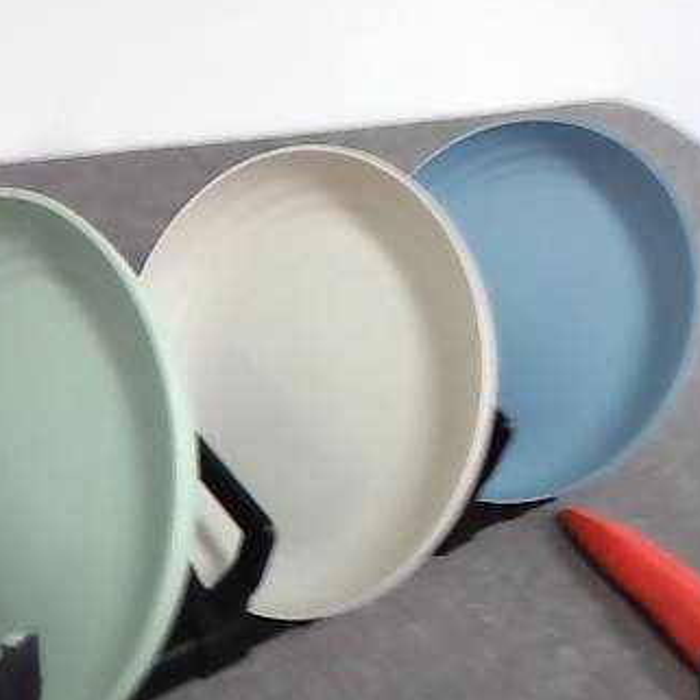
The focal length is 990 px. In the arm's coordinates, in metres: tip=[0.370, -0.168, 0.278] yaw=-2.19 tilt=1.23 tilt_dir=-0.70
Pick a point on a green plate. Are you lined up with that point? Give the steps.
Green plate: pixel (3, 452)
Going straight down, the gripper lands: below the image
Gap right in the image ~ -0.109 m
Gap up in the image ~ 0.208 m
Image right, in the arm's axes = (cos(yaw), sin(yaw)) = (cos(-2.19), sin(-2.19)) = (-0.580, -0.814)
Image up, in the arm's axes = (-sin(yaw), cos(yaw)) = (0.814, -0.580)
Move = gap right * image right + gap up * image up = -0.109 * (-0.580, -0.814) + 0.208 * (0.814, -0.580) = (0.233, -0.032) m
New position = tip + move = (0.370, -0.168) + (0.233, -0.032) = (0.603, -0.200) m
Length of the move = sqrt(0.233**2 + (-0.032)**2) = 0.235 m
Lined up (within 0.02 m)? 0.235 >= 0.02, so no
